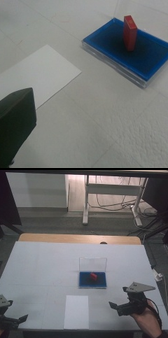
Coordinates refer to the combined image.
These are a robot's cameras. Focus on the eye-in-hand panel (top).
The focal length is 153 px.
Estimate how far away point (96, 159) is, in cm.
17.2
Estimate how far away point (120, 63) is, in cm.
23.0
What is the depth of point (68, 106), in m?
0.212
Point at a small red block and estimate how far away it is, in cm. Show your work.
Pixel: (130, 33)
Edge pixels: (130, 15), (130, 51)
Size in pixels = 51 - 15 = 36 px
True size: about 5.2 cm
Distance = focal length * true size / size in pixels = 153 * 5.2 / 36 = 22.1 cm
